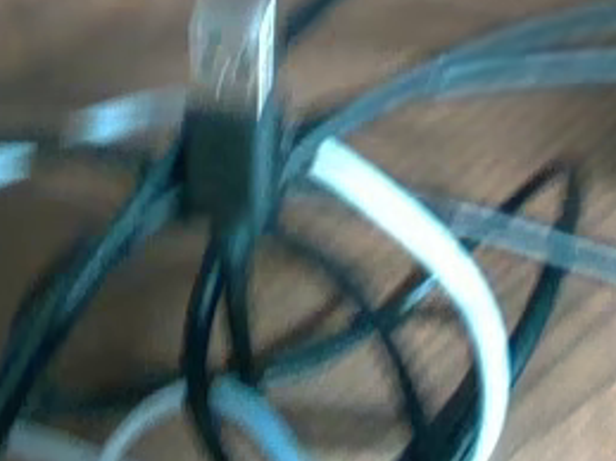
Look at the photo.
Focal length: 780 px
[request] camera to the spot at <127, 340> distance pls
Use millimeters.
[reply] 204mm
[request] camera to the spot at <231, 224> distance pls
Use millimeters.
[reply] 117mm
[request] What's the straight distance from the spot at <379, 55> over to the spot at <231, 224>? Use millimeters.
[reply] 142mm
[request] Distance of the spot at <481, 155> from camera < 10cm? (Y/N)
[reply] N
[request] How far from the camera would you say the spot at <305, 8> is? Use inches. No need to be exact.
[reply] 10in
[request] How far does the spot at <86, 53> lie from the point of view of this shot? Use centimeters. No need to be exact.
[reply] 23cm
